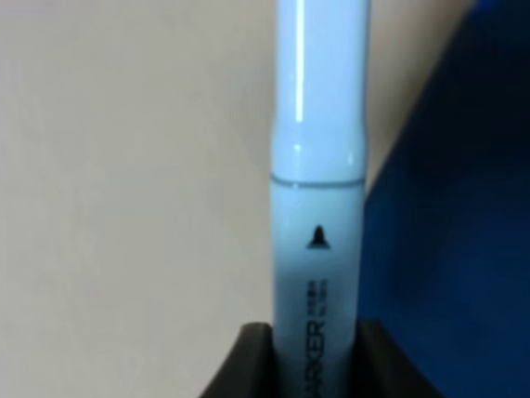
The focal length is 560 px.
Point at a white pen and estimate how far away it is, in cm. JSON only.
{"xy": [318, 129], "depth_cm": 8.6}
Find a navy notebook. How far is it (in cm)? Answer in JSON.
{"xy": [471, 264], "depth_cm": 23.4}
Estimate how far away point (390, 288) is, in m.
0.24
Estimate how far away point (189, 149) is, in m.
0.22
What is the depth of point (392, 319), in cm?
24.7
